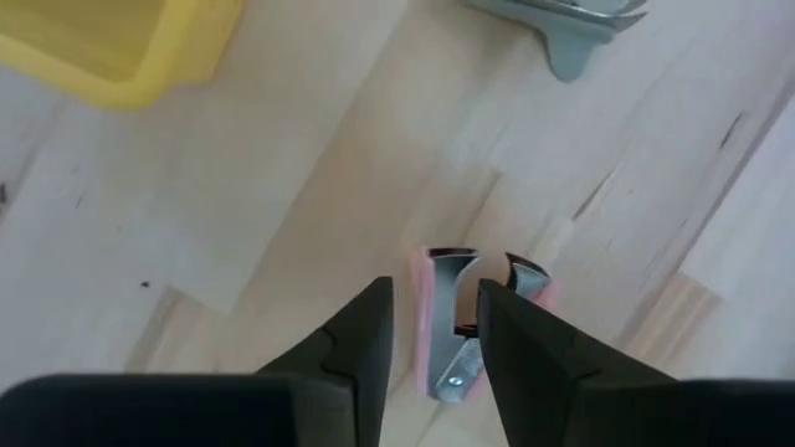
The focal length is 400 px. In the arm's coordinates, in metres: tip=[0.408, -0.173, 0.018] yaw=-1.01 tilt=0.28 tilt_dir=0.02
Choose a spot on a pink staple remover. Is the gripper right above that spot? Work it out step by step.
Pink staple remover: at (444, 328)
Going straight down, the gripper lands at: (420, 275)
Offset right in the image ≈ 0.009 m
Offset up in the image ≈ -0.018 m
Image right, in the arm's axes = (cos(yaw), sin(yaw)) = (cos(-1.01), sin(-1.01)) = (0.532, -0.847)
Image up, in the arm's axes = (-sin(yaw), cos(yaw)) = (0.847, 0.532)
Move = offset right × image right + offset up × image up = 0.009 × (0.532, -0.847) + (-0.018) × (0.847, 0.532) = (-0.010, -0.017) m
Target = tip + move = (0.408, -0.173) + (-0.010, -0.017) = (0.398, -0.190) m
Length of the move = √((-0.010)² + (-0.017)²) = 0.01972 m
Lined up (within 0.02 m)? 0.01972 < 0.02, so yes
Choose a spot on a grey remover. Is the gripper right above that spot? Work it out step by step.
Grey remover: at (565, 24)
Going straight down, the gripper lands at: (420, 275)
Offset right in the image ≈ 0.044 m
Offset up in the image ≈ 0.078 m
Image right, in the arm's axes = (cos(yaw), sin(yaw)) = (cos(-1.01), sin(-1.01)) = (0.532, -0.847)
Image up, in the arm's axes = (-sin(yaw), cos(yaw)) = (0.847, 0.532)
Move = offset right × image right + offset up × image up = 0.044 × (0.532, -0.847) + 0.078 × (0.847, 0.532) = (0.089, 0.004) m
Target = tip + move = (0.408, -0.173) + (0.089, 0.004) = (0.497, -0.169) m
Length of the move = √(0.089² + 0.004²) = 0.089 m
Lined up (within 0.02 m)? 0.089 ≥ 0.02, so no
